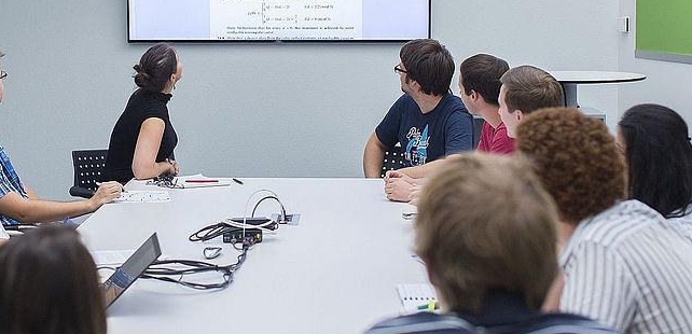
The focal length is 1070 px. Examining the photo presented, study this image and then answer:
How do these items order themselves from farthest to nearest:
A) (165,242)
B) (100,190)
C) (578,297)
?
1. (100,190)
2. (165,242)
3. (578,297)

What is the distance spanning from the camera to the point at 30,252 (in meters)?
1.30

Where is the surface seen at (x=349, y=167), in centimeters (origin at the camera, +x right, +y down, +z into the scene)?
(2, 0, 619)

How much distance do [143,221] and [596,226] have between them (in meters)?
2.04

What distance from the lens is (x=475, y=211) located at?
1427mm

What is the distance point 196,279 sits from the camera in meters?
2.84

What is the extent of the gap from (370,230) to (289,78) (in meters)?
2.69

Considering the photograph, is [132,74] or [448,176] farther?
[132,74]

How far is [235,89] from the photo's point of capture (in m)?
6.08

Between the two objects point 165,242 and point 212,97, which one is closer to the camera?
point 165,242

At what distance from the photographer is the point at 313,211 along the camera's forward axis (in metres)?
3.84

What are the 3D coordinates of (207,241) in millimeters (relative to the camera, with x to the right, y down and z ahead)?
(-427, 231, 3300)

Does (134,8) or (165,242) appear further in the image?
(134,8)

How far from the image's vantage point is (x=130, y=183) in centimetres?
443

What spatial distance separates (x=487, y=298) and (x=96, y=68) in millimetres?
4908

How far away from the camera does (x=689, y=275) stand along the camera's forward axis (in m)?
1.91

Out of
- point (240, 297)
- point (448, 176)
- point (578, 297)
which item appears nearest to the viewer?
point (448, 176)

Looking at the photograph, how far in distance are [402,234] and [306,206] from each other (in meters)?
0.60

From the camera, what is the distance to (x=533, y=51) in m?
6.17

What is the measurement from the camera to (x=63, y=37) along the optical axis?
5995 millimetres

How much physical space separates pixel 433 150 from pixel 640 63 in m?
1.83

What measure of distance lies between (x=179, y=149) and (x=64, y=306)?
16.0 ft

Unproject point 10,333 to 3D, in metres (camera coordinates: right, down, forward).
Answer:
(-0.41, 0.20, 1.28)
